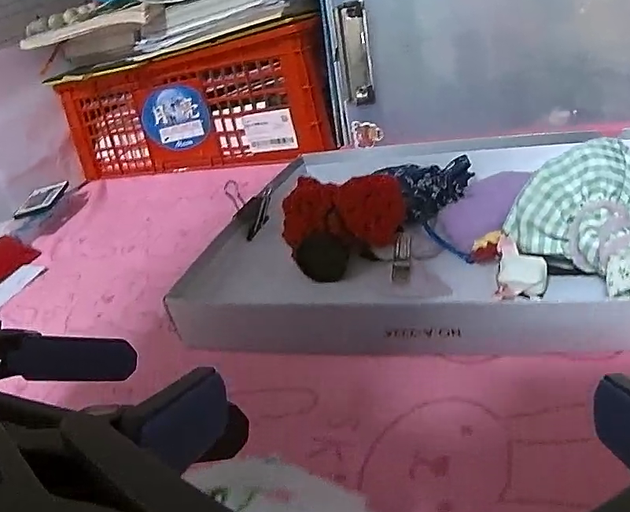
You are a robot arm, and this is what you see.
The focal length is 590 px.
**Question:** Is the red crocheted bow @ (x=343, y=205) nearer than 0.3 m to the camera or not?
**Answer:** No

**Question:** The shallow white box @ (x=446, y=335) to point (x=206, y=148), how far, in m?
**Answer:** About 0.46 m

**Question:** I'm trying to tell which is farther from the camera, the shallow white box @ (x=446, y=335) or point (x=149, y=259).
**Answer:** Point (x=149, y=259)

**Question:** Compare the depth of point (x=163, y=169) and point (x=341, y=417). Which is farther?
**Answer:** Point (x=163, y=169)

